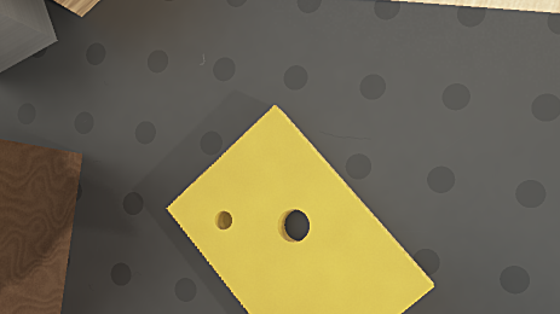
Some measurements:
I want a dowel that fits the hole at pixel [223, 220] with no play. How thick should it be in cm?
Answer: 0.8
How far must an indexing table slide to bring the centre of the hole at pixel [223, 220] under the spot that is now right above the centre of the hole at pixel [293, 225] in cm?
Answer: 3.2
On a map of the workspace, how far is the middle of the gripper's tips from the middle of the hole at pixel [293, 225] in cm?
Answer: 4.8
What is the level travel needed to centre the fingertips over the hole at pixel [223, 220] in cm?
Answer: 7.3
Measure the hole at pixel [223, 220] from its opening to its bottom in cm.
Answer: 1.0
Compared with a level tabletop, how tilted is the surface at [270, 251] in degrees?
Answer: 0
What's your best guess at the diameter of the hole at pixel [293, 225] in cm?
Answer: 1.4
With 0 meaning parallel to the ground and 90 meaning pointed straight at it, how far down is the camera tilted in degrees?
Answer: 72
